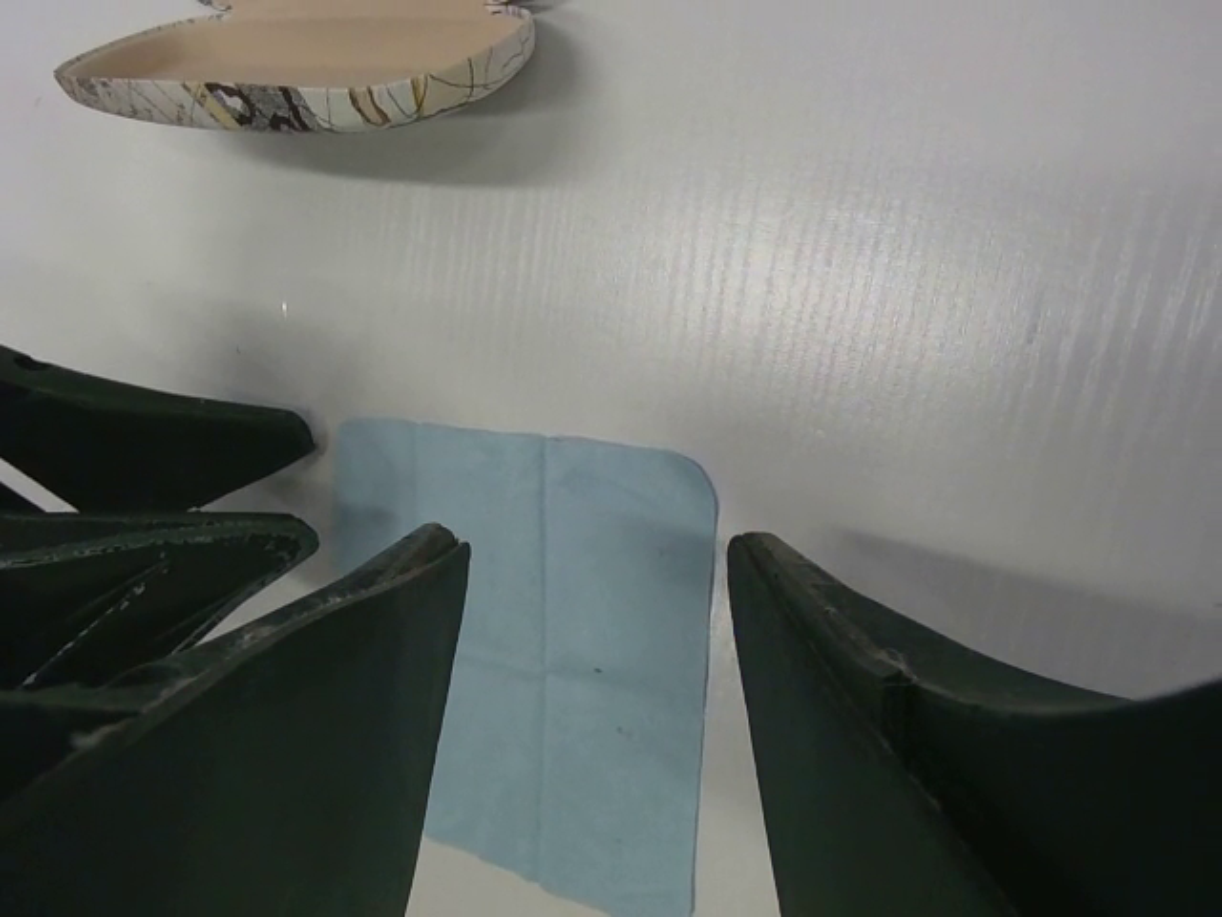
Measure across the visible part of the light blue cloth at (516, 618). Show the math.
Real size ≈ 13.5 cm
Edge pixels: (501, 866), (528, 435)
Apparent size = √((528 − 501)² + (866 − 435)²) = 432 px
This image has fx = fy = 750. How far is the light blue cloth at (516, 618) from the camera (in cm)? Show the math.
Depth = focal length × real size / apparent size = 750 × 13.5 / 432 = 23.4 cm
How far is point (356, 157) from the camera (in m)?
0.24
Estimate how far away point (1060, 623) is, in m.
0.15
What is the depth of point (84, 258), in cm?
31.8
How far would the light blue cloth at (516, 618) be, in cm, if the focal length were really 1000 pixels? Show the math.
Depth = focal length × real size / apparent size = 1000 × 13.5 / 432 = 31.2 cm
